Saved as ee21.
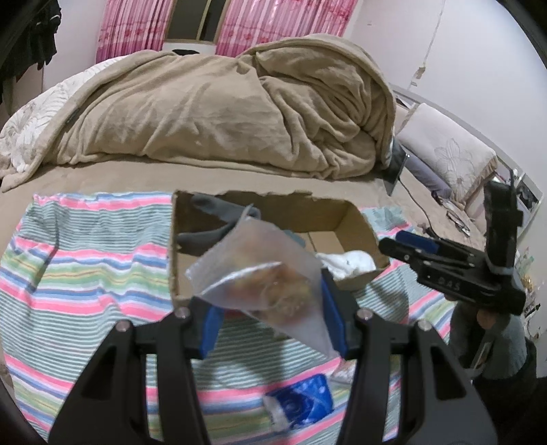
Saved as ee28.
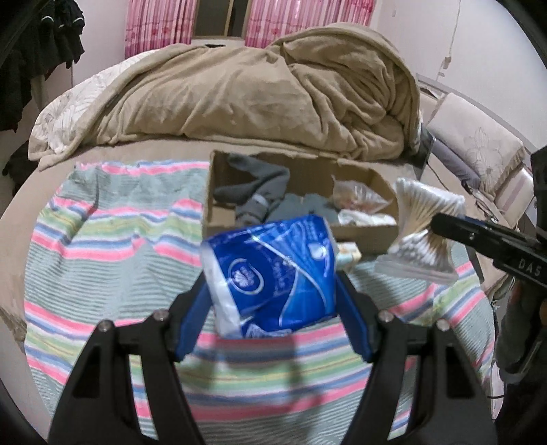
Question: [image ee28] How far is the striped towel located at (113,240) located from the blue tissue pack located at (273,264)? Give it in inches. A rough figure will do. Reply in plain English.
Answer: The straight-line distance between the striped towel located at (113,240) and the blue tissue pack located at (273,264) is 9 inches.

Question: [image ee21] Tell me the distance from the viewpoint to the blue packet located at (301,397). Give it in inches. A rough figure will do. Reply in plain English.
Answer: The depth at the blue packet located at (301,397) is 6 inches.

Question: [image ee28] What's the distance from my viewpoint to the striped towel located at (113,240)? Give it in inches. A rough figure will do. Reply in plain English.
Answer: The depth at the striped towel located at (113,240) is 8 inches.

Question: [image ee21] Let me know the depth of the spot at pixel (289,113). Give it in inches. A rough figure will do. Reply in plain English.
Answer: By my estimate, the spot at pixel (289,113) is 18 inches from the camera.

